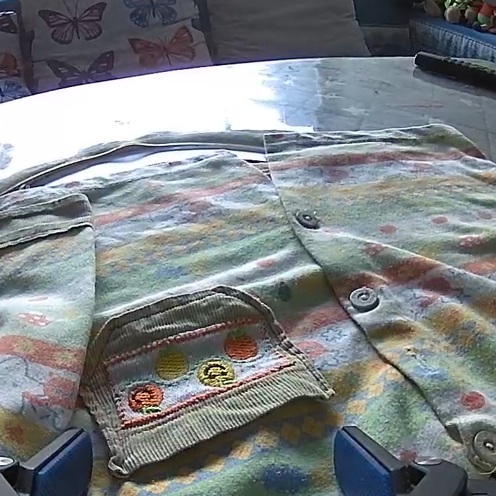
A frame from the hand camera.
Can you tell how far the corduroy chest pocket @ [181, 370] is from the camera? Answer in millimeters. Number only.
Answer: 192
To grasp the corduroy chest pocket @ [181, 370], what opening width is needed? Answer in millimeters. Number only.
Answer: 83
